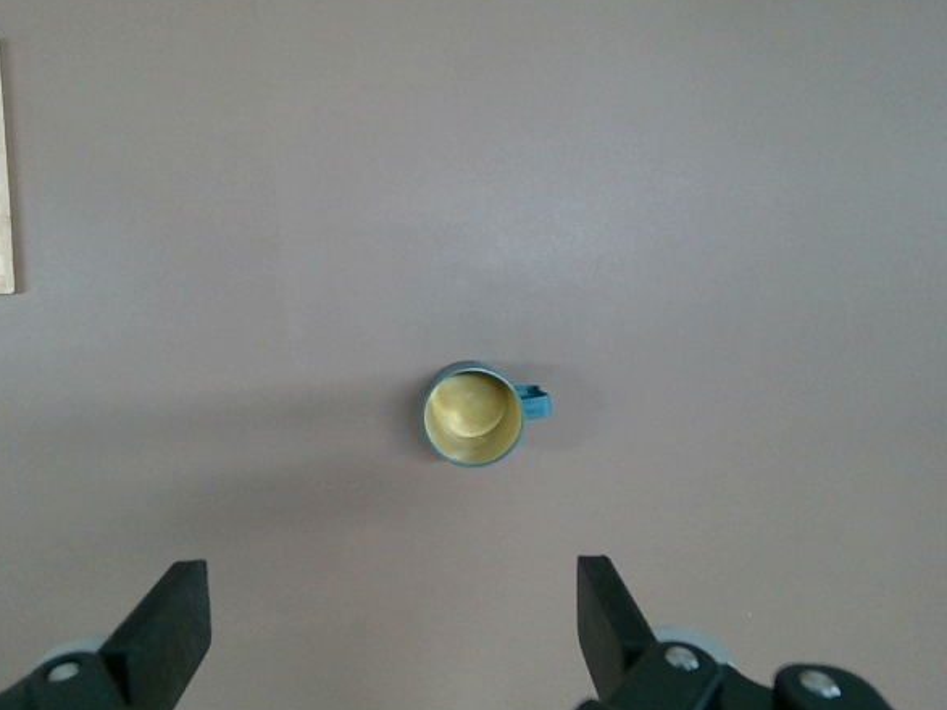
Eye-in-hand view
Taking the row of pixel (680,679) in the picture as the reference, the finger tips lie above it.
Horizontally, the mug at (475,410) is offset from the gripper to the right.
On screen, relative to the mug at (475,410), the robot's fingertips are lower.
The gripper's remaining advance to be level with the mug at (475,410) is 426 mm.
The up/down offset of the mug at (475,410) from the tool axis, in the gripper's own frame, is 56 mm down.
